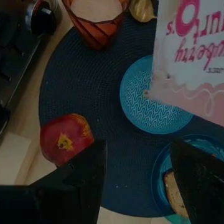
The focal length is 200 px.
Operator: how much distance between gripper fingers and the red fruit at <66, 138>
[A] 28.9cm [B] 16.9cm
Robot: [B] 16.9cm
